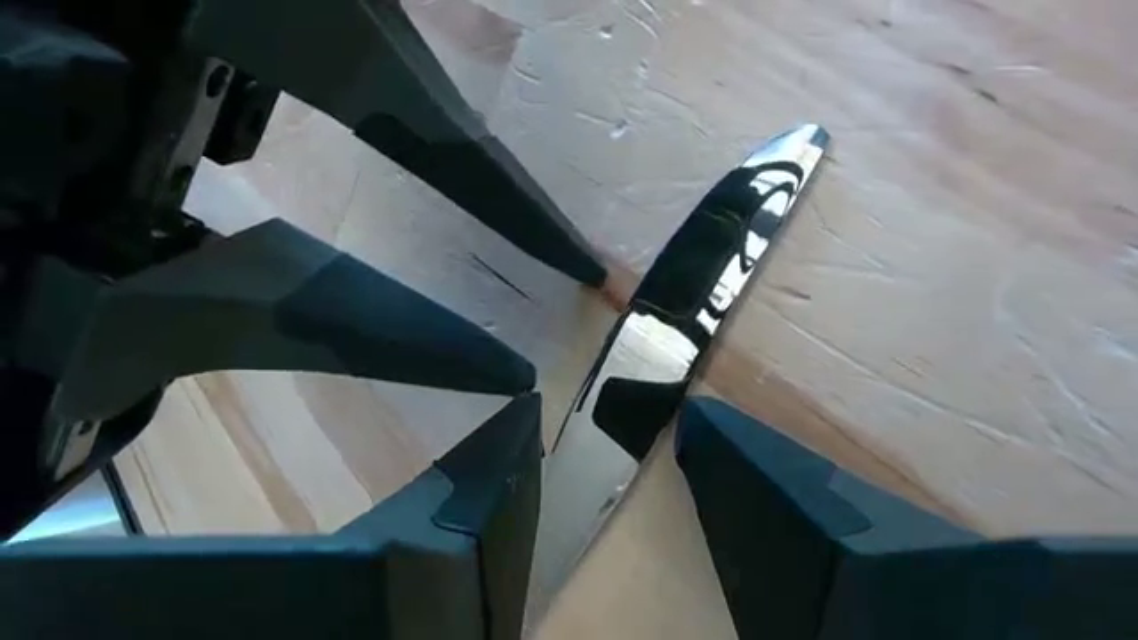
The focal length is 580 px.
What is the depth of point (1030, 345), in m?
0.079
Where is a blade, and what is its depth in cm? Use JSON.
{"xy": [694, 283], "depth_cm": 10.7}
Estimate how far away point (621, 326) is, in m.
0.117
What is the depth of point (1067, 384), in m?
0.076
